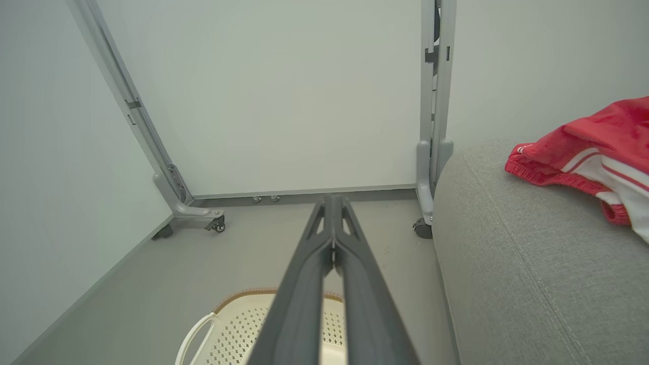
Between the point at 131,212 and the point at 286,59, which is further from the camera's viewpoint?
the point at 131,212

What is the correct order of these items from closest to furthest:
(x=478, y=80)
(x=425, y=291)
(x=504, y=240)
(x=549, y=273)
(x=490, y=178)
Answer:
1. (x=549, y=273)
2. (x=504, y=240)
3. (x=490, y=178)
4. (x=425, y=291)
5. (x=478, y=80)

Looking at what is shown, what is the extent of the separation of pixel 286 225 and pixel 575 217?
30.64 inches

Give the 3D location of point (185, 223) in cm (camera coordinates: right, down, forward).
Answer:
(-56.8, 17.2, 101.7)

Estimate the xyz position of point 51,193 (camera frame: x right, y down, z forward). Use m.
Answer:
(-0.697, 0.030, 0.607)

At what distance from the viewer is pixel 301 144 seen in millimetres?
863

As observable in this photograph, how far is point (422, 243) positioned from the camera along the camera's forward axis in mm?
723

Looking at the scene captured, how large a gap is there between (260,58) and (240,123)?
0.756 ft

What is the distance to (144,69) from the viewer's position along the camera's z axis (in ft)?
2.68

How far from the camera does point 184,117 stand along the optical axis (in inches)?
34.90

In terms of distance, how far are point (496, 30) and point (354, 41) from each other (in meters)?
0.36

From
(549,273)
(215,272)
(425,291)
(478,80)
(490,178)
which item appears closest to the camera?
(549,273)

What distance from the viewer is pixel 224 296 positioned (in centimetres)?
69.6

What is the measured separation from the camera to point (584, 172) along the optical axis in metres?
0.27

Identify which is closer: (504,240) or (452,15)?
(504,240)

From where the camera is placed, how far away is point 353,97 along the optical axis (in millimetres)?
755

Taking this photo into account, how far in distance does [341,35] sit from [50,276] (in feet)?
3.26

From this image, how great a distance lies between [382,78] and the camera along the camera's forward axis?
71.6 cm

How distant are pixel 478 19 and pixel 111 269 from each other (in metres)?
1.25

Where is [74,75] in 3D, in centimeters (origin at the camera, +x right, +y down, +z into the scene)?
(-68.6, -29.4, 65.3)

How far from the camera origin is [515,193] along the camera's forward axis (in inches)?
13.15

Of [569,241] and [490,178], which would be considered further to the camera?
[490,178]

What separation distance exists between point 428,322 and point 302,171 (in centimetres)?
59.9
